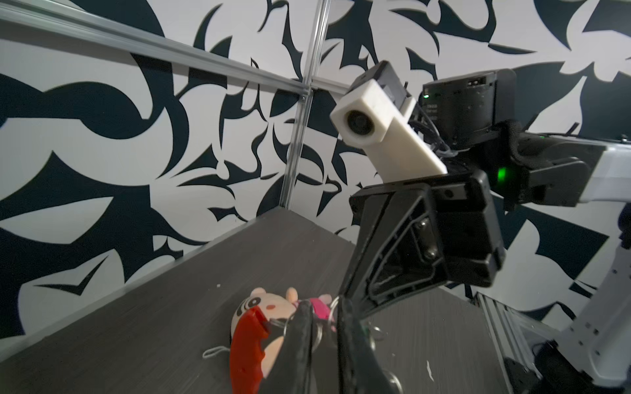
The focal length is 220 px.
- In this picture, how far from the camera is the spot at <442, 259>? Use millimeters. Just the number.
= 150
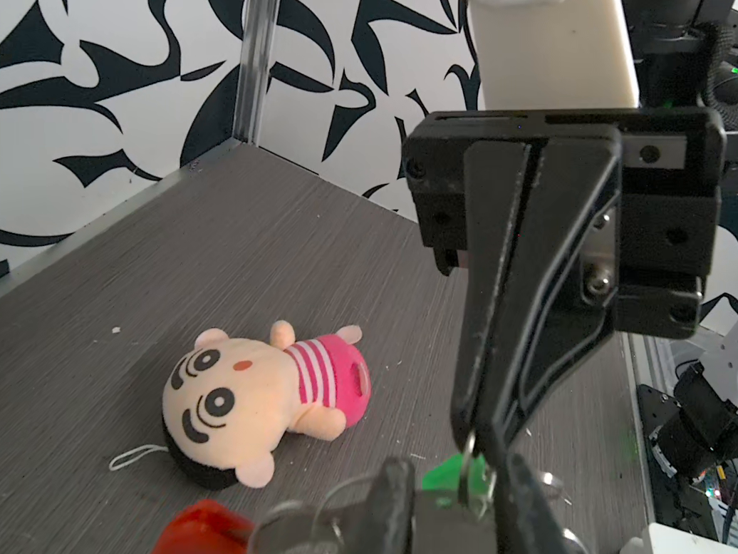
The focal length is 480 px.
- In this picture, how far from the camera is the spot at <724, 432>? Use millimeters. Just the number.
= 484
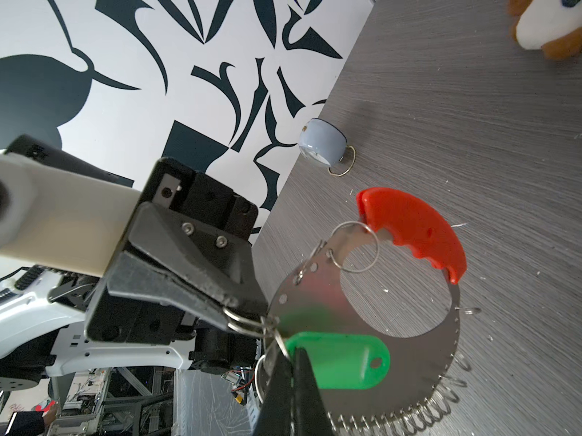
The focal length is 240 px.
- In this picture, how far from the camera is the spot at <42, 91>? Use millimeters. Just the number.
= 475
